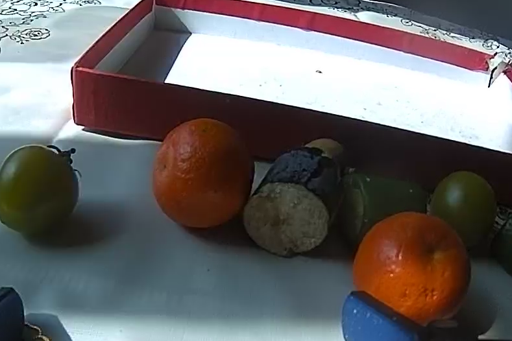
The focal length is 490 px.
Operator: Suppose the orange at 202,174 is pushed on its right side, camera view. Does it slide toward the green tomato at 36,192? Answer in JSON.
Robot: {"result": "yes"}
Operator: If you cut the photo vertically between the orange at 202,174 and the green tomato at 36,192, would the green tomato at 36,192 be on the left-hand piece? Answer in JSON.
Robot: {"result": "yes"}
